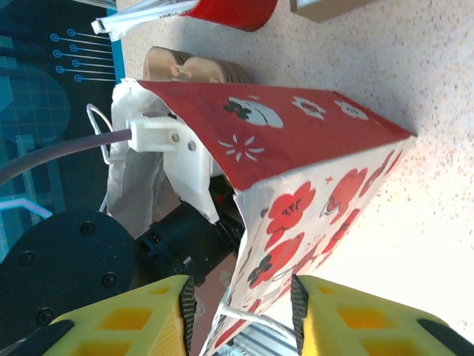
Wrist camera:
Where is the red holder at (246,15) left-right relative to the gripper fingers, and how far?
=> right by 0.008m
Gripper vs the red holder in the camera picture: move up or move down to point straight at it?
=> up
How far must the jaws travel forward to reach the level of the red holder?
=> around 0.366m
